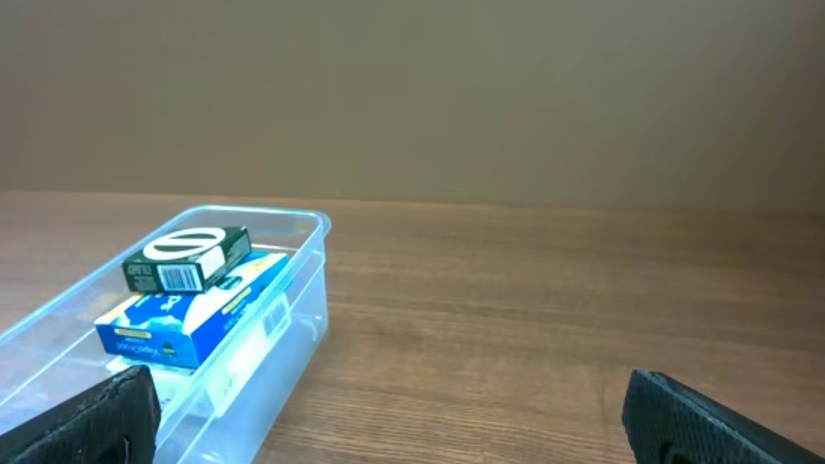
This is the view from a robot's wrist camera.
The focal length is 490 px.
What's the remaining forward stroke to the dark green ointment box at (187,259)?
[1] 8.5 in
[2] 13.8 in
[1]

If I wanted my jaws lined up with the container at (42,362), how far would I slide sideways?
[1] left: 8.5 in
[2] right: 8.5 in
[1]

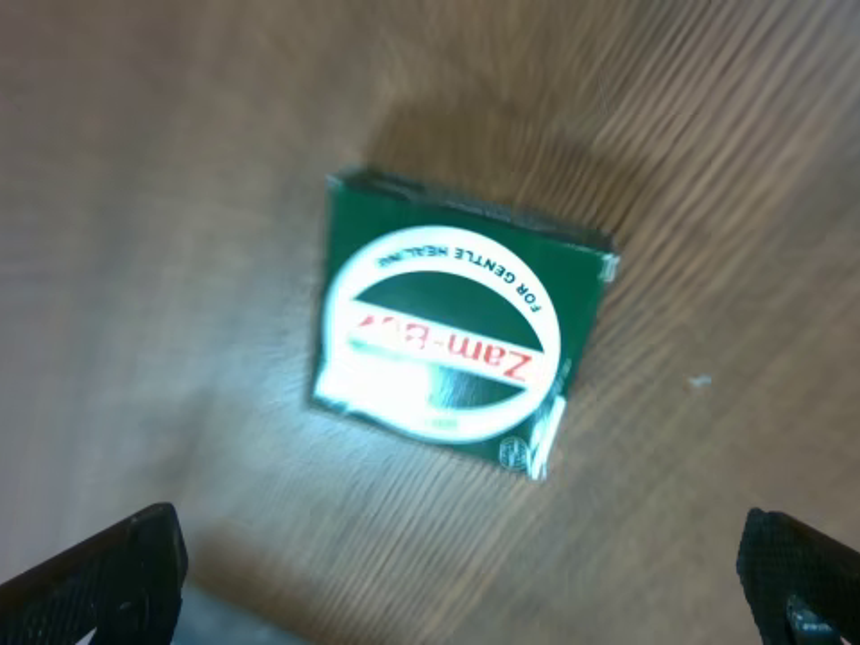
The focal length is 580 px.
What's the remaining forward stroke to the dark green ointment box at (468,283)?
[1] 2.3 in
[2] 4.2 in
[1]

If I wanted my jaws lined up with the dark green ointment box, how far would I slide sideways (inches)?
left: 0.1 in

